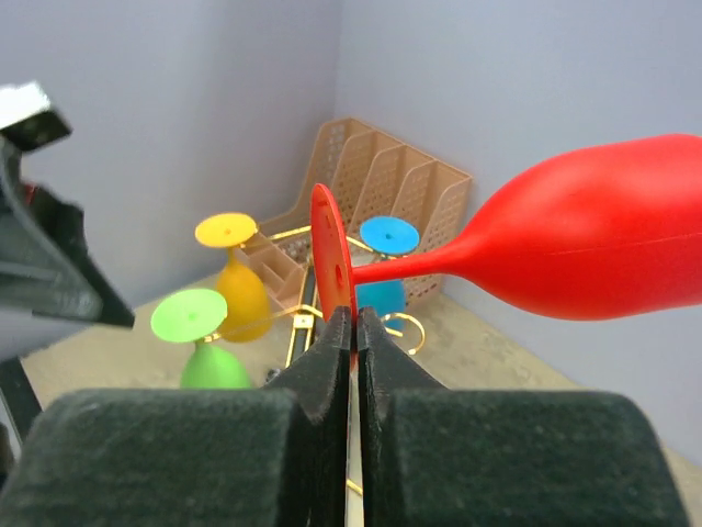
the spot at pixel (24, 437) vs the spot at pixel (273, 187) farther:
The spot at pixel (273, 187)
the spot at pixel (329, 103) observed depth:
0.951 meters
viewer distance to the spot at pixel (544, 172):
0.174 meters
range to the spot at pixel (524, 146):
0.675 meters
